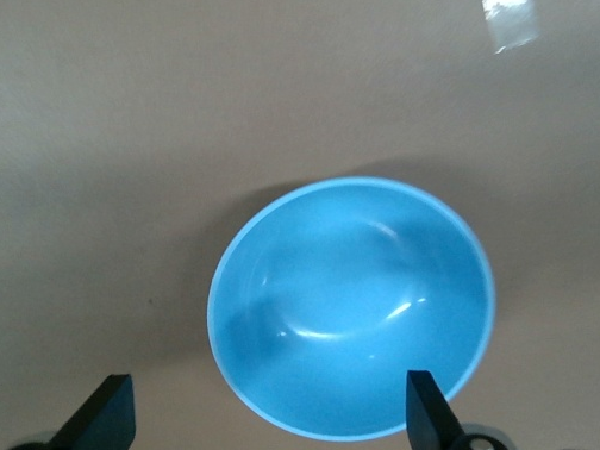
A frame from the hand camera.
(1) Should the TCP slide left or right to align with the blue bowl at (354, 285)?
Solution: right
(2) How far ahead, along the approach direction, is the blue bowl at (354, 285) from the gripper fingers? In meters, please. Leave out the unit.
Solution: 0.10
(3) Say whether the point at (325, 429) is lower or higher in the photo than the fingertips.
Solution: lower
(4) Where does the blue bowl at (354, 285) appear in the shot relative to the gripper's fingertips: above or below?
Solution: above
